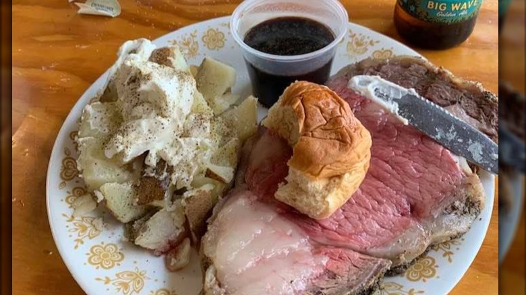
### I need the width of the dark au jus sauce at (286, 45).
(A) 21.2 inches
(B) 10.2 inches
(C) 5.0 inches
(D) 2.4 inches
D

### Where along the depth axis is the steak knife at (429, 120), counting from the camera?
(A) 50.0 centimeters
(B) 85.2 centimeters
A

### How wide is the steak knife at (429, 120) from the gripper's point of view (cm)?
1.8 centimeters

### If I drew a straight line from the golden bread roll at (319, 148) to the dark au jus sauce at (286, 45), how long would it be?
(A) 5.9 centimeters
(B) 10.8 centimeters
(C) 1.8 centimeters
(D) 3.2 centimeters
B

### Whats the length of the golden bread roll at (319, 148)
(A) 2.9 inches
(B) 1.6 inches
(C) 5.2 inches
A

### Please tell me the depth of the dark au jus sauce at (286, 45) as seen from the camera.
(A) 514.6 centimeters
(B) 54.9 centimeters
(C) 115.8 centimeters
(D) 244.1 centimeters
B

